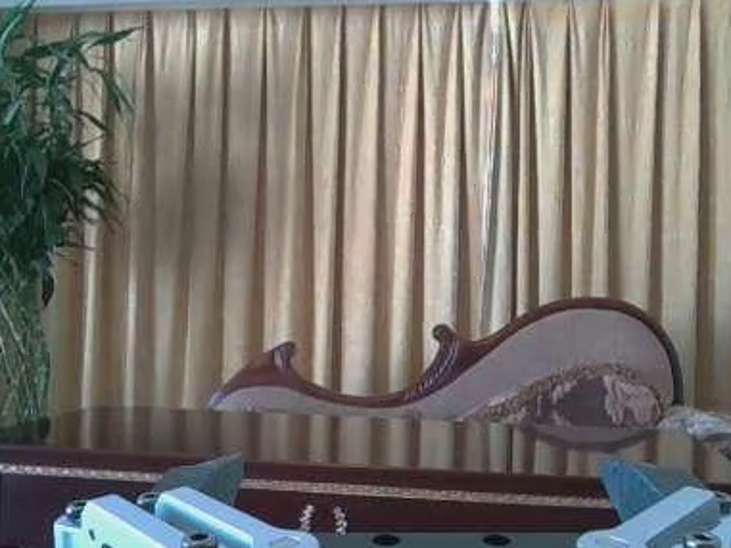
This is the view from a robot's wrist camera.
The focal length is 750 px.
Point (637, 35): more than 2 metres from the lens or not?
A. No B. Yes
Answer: B
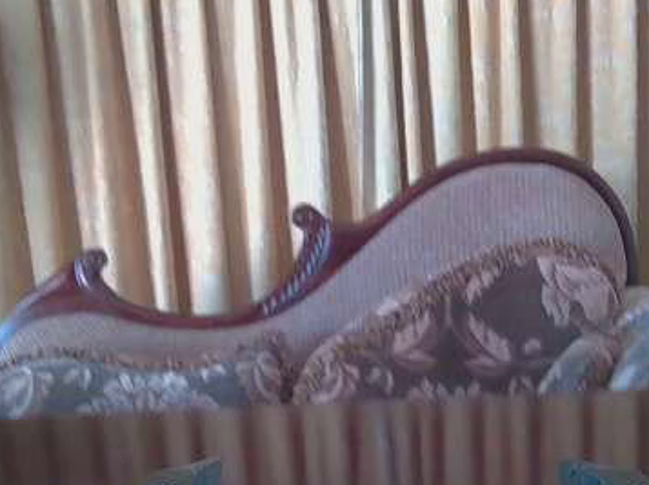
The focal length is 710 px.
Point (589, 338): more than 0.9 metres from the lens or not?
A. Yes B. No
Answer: A
